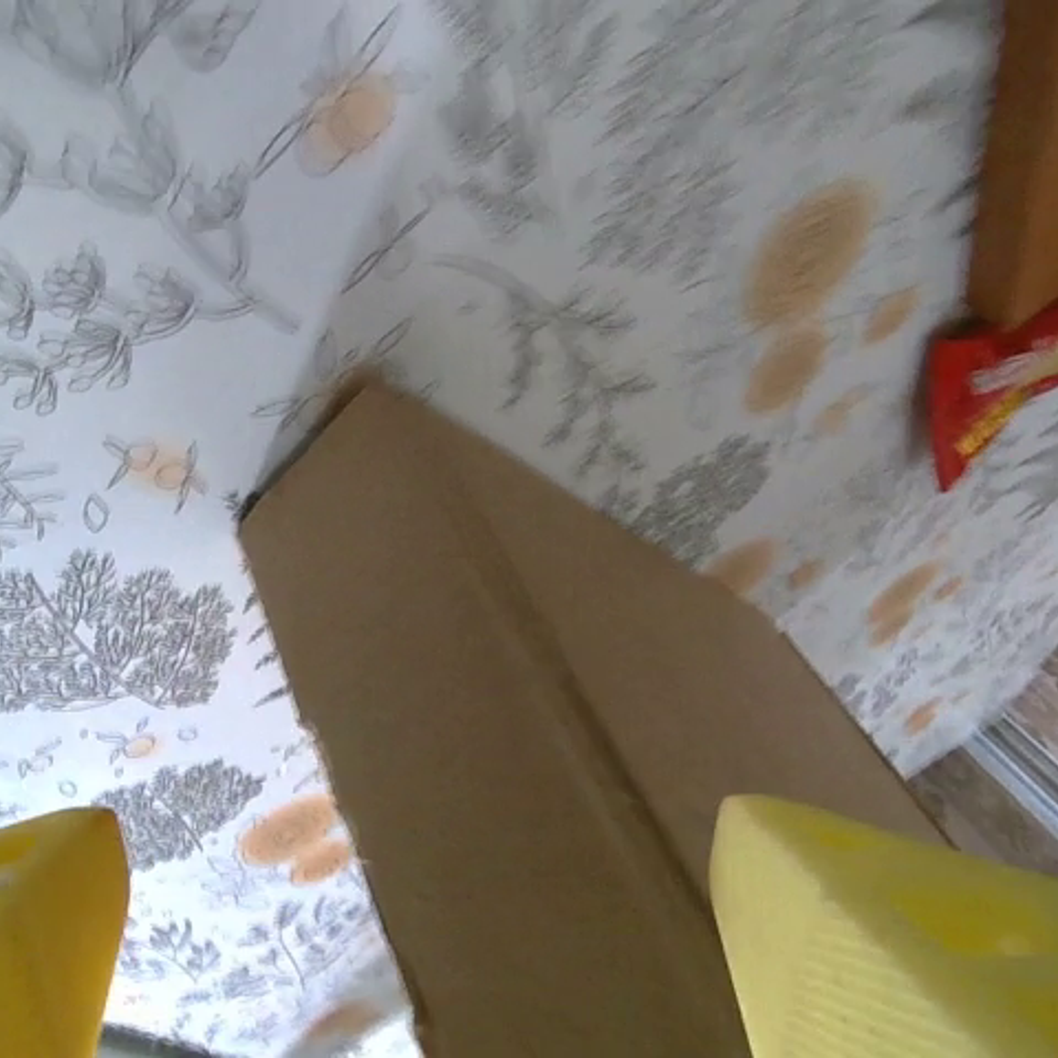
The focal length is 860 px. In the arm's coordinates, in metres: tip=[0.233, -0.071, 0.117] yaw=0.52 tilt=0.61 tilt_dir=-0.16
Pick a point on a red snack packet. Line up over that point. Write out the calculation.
Red snack packet: at (986, 373)
Going straight down, the gripper lands at: (139, 354)
Offset right in the picture ≈ 0.255 m
Offset up in the picture ≈ -0.082 m
Picture right, in the arm's axes = (cos(yaw), sin(yaw)) = (cos(0.52), sin(0.52)) = (0.868, 0.497)
Picture up, in the arm's axes = (-sin(yaw), cos(yaw)) = (-0.497, 0.868)
Move = offset right * picture right + offset up * picture up = 0.255 * (0.868, 0.497) + (-0.082) * (-0.497, 0.868) = (0.262, 0.056) m
New position = tip + move = (0.233, -0.071) + (0.262, 0.056) = (0.495, -0.015) m
Length of the move = sqrt(0.262^2 + 0.056^2) = 0.268 m
Already lined up (within 0.02 m)? 0.268 >= 0.02, so no
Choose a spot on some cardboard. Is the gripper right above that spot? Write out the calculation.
Cardboard: at (536, 704)
Going straight down, the gripper lands at: (139, 354)
Offset right in the picture ≈ 0.035 m
Offset up in the picture ≈ -0.030 m
Picture right, in the arm's axes = (cos(yaw), sin(yaw)) = (cos(0.52), sin(0.52)) = (0.868, 0.497)
Picture up, in the arm's axes = (-sin(yaw), cos(yaw)) = (-0.497, 0.868)
Move = offset right * picture right + offset up * picture up = 0.035 * (0.868, 0.497) + (-0.030) * (-0.497, 0.868) = (0.045, -0.009) m
New position = tip + move = (0.233, -0.071) + (0.045, -0.009) = (0.278, -0.080) m
Length of the move = sqrt(0.045^2 + (-0.009)^2) = 0.046 m
Lined up (within 0.02 m)? 0.046 >= 0.02, so no
